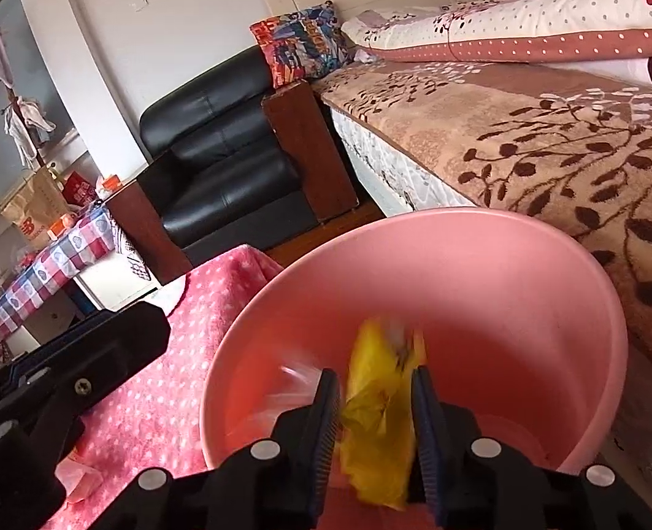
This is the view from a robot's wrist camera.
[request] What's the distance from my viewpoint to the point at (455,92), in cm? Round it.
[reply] 54 cm
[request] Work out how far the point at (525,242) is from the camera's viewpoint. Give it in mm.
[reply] 203 mm
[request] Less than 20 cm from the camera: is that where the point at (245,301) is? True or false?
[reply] False
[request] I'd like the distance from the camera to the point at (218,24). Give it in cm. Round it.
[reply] 160 cm
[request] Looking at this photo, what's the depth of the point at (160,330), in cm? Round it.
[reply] 11 cm
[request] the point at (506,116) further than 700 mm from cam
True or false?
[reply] False
